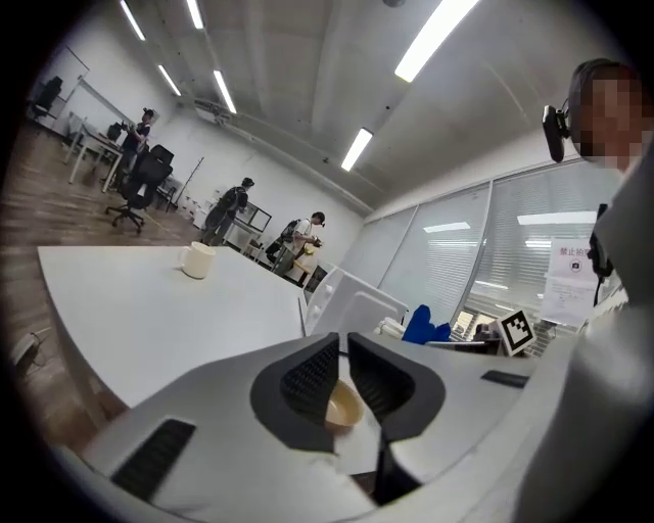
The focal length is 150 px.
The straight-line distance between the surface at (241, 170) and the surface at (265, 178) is 2 ft.
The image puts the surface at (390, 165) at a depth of 10 ft.
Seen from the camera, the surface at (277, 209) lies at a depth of 11 ft.
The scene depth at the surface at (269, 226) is 11 ft.
